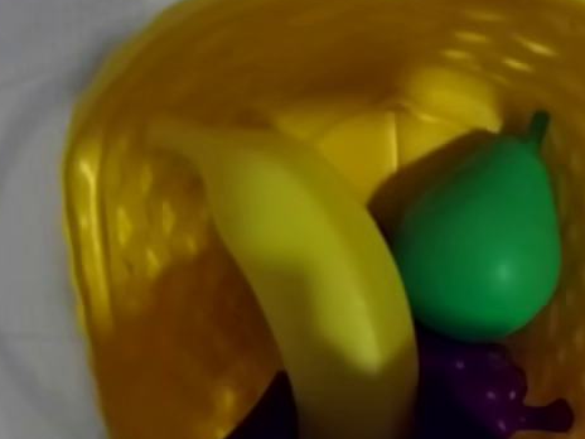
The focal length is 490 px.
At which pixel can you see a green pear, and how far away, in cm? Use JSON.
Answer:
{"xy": [480, 235], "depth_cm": 16.5}

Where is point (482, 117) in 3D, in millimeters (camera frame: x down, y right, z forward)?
(-43, 79, 192)

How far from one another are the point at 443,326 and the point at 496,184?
5.8cm

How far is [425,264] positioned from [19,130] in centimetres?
23.7

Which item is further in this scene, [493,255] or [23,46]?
[23,46]

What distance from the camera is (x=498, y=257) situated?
0.16 meters

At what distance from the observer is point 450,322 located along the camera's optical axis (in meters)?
0.18

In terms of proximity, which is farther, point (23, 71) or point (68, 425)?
point (68, 425)

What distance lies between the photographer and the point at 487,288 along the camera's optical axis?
165mm

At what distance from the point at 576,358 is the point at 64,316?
0.918ft

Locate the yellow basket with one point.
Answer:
[90, 249]

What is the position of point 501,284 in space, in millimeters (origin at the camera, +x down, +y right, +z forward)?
(24, 75, 164)

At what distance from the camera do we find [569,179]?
0.17 meters

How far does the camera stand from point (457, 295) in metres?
0.17

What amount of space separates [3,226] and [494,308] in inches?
11.16

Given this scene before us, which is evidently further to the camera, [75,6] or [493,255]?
[75,6]

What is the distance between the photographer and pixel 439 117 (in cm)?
19.8

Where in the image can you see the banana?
[299,274]

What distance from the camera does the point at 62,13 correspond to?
0.24 metres

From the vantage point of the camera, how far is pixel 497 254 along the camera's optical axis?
0.16 metres
